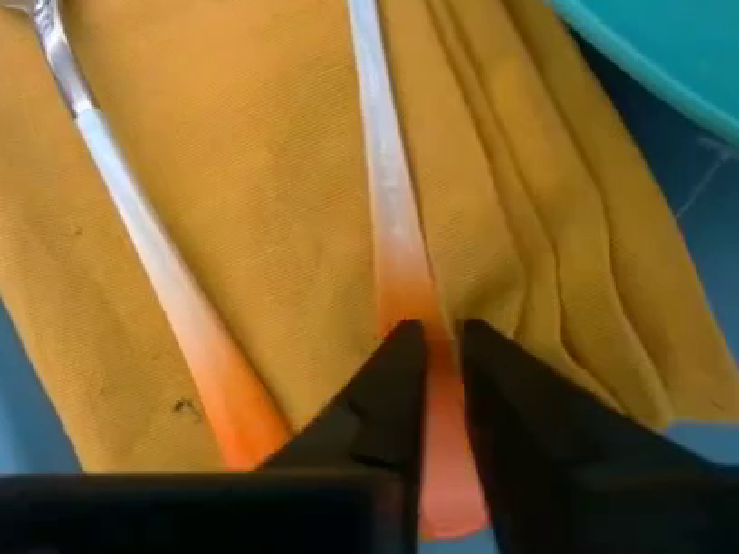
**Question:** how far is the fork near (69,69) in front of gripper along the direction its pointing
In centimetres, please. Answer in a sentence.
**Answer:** Along the gripper's pointing direction, the fork near (69,69) lies ahead of the fingertips by 3.3 cm.

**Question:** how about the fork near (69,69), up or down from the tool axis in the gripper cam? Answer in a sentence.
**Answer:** From the wrist cam's viewpoint, getting the tool on the fork near (69,69) means going up.

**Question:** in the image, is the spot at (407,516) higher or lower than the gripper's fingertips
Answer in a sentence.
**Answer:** The spot at (407,516) is lower in the image.

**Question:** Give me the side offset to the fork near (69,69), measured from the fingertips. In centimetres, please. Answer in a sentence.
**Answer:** Lining my fingers up with the fork near (69,69) takes a sideways move of 7.7 cm left.

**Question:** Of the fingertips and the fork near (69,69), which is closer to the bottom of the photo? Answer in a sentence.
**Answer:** The fingertips are closer to the bottom edge than the fork near (69,69).

